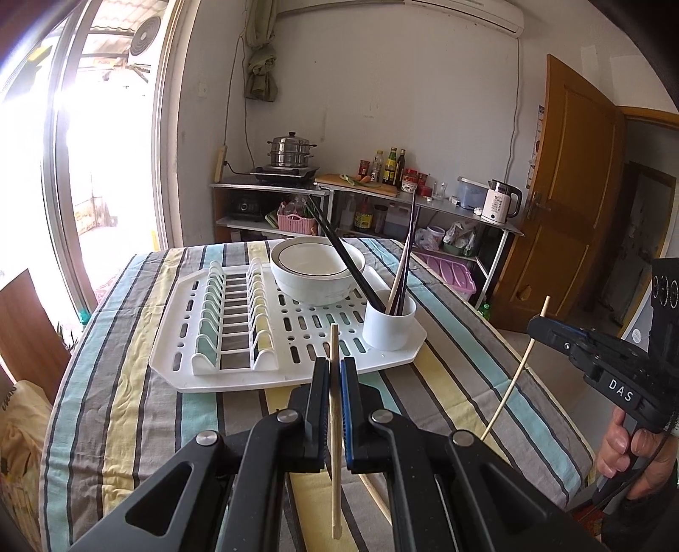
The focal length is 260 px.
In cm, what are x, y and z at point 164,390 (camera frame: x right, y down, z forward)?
(-21.2, 11.5, 25.5)

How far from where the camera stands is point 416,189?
1498mm

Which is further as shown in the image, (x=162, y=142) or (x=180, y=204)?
(x=180, y=204)

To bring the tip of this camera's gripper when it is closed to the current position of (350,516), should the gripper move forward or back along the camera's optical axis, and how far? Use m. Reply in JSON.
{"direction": "forward", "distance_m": 0.046}

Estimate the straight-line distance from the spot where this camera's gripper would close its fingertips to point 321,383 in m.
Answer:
0.032

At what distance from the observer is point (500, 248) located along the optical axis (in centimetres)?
126.6

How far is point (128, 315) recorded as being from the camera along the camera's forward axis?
0.346m

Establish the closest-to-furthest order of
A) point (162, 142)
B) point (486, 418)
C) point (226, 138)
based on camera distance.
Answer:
1. point (486, 418)
2. point (162, 142)
3. point (226, 138)

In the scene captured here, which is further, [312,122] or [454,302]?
[312,122]

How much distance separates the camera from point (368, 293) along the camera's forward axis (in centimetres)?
34.2

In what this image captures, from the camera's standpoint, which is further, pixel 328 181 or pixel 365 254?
pixel 328 181

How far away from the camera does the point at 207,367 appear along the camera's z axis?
275 millimetres

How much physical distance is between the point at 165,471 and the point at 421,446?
2.95 inches

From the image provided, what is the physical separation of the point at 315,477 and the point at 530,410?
32.1 cm

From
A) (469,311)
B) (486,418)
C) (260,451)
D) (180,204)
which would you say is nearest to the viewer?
(260,451)

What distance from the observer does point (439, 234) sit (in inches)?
62.56

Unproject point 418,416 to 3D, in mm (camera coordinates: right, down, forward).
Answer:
(99, 143, 281)

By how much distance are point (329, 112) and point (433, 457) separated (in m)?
1.888

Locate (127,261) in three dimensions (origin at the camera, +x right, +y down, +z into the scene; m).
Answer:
(-0.518, -0.088, 0.491)

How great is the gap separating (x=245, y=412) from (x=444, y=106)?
1878 millimetres

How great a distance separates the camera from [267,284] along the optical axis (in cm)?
46.7

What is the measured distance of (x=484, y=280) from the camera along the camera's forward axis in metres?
1.448

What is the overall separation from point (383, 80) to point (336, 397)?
1.882 metres

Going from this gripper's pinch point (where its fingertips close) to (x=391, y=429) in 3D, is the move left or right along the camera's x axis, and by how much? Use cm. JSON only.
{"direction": "right", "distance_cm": 1.7}

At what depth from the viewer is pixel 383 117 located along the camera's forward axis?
4.574 ft

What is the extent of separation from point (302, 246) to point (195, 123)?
1.222 metres

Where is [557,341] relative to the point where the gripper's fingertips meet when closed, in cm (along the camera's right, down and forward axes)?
(16.3, -0.2, 0.8)
